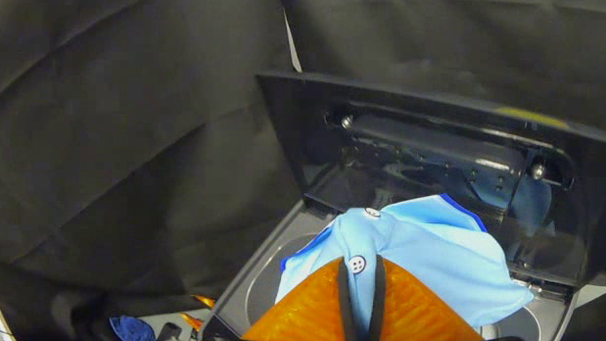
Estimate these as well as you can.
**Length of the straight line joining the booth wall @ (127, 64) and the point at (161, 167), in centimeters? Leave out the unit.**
27.3

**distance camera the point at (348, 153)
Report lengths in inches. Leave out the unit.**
11.0

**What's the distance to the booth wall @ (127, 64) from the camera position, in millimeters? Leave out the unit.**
547

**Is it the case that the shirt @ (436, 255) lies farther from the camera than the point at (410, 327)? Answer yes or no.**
yes

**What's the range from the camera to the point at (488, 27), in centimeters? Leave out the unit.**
51.3

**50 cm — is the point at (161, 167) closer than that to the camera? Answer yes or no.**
no

